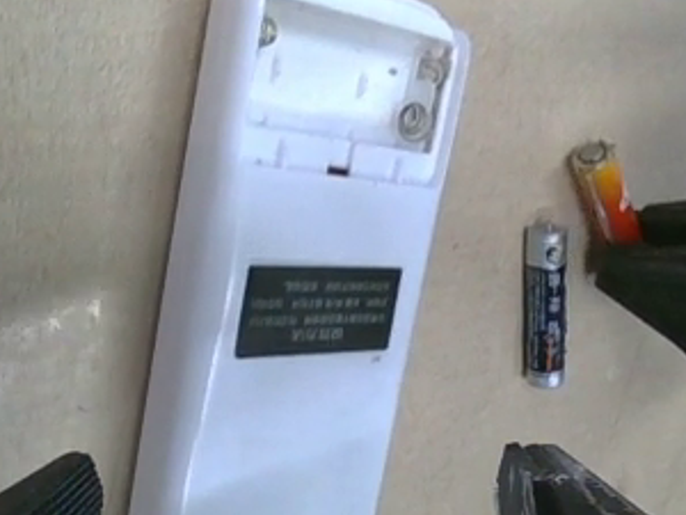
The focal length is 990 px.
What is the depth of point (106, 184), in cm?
16.9
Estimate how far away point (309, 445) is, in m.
0.19
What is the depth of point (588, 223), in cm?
25.9
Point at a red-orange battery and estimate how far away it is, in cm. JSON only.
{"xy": [595, 165], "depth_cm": 24.3}
